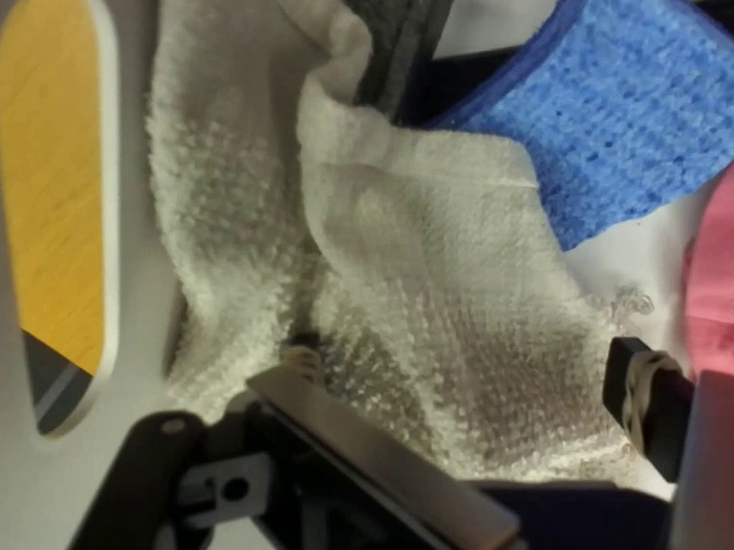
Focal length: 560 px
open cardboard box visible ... nope
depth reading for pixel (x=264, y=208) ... 14.6 centimetres
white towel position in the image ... (x=419, y=251)
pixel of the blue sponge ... (x=625, y=115)
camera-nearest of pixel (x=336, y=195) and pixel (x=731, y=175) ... pixel (x=336, y=195)
